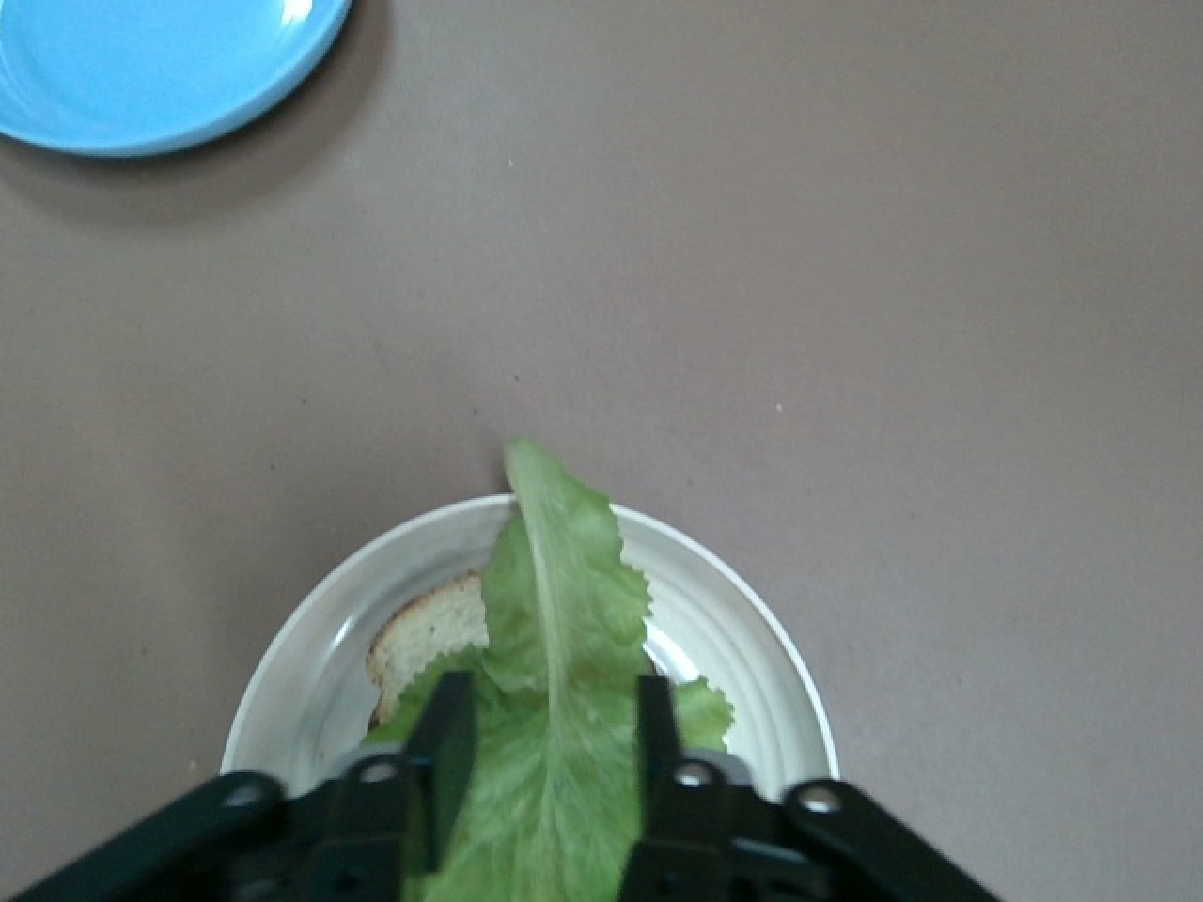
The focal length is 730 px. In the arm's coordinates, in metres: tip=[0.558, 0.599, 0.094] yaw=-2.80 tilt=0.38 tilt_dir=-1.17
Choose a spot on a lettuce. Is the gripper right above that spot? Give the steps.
Lettuce: pixel (549, 818)
Where the gripper would land: (564, 712)
Error right in the image: about -0.003 m
Error up in the image: about -0.024 m
Image right, in the arm's axes = (cos(yaw), sin(yaw)) = (cos(-2.80), sin(-2.80)) = (-0.942, -0.335)
Image up, in the arm's axes = (-sin(yaw), cos(yaw)) = (0.335, -0.942)
Move = error right * image right + error up * image up = -0.003 * (-0.942, -0.335) + (-0.024) * (0.335, -0.942) = (-0.005, 0.024) m
Goal = tip + move = (0.558, 0.599) + (-0.005, 0.024) = (0.553, 0.623) m
Length of the move = sqrt((-0.005)^2 + 0.024^2) = 0.025 m
Lined up (within 0.02 m)? 0.025 >= 0.02, so no
